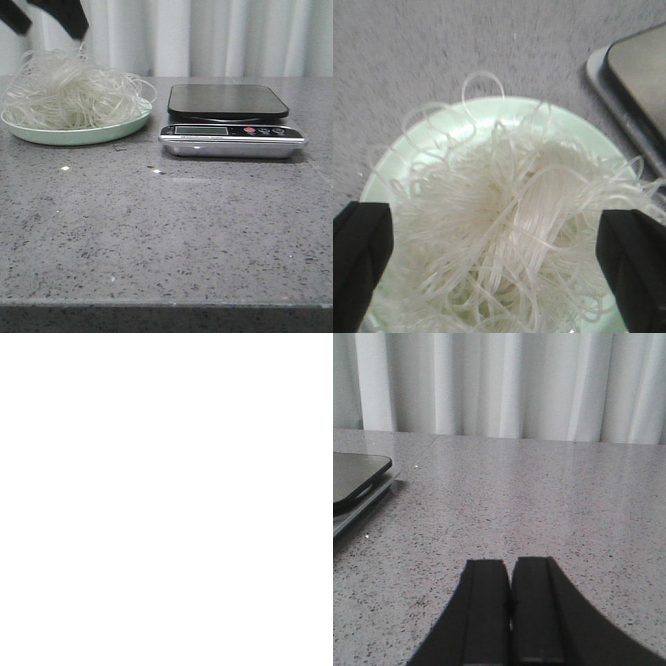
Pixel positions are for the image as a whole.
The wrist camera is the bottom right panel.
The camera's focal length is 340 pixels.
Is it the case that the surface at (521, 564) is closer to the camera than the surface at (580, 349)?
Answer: Yes.
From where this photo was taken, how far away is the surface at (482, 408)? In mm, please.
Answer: 696 mm.
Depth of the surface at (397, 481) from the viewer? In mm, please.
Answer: 448 mm.
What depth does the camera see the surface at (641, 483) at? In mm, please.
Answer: 481 mm.
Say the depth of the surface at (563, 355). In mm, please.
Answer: 646 mm.
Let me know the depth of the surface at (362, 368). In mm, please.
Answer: 658 mm.
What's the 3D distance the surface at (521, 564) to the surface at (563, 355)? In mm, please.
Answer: 629 mm.
